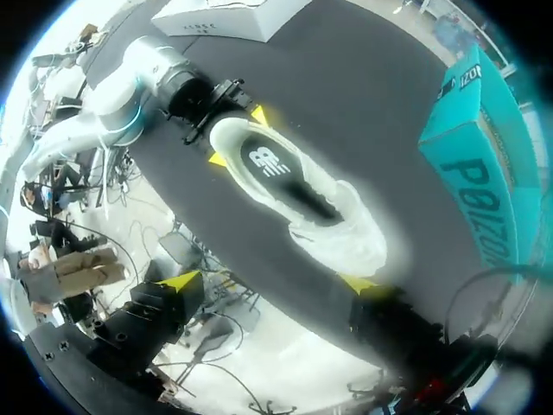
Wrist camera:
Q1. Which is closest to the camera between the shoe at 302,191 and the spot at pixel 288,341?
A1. Closer: the shoe at 302,191

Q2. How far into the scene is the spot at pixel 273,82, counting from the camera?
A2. 27 cm, roughly.

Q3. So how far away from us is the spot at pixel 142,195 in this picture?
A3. The depth is 129 cm.

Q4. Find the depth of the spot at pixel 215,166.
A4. Looks like 31 cm.

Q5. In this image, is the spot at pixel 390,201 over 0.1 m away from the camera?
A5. yes

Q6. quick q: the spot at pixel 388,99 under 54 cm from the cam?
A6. yes

